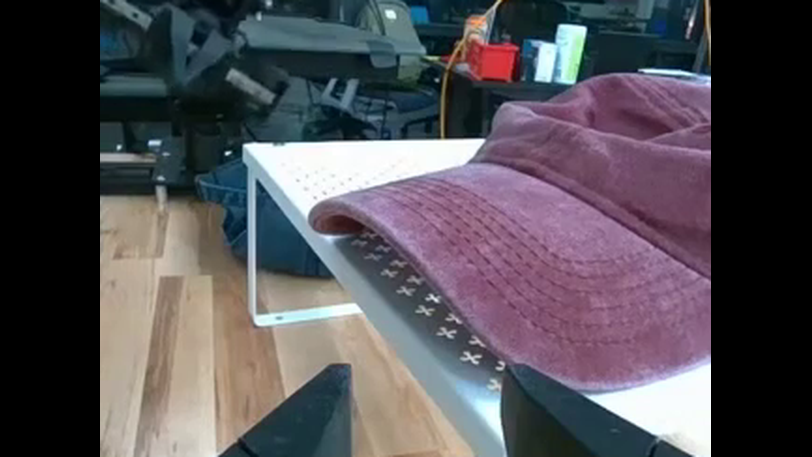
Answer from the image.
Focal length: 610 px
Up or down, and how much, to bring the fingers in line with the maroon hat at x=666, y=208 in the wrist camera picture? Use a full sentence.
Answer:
From the hand camera's perspective, the maroon hat at x=666, y=208 is offset from the gripper centerline by 0.008 m up.
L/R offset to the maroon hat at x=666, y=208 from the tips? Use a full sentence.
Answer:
I need to move sideways to line up with the maroon hat at x=666, y=208, and the move is 0.088 m right.
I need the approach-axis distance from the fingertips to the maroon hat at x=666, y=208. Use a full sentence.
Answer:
The fingertips would draw even with the maroon hat at x=666, y=208 after a forward move of 0.106 m.
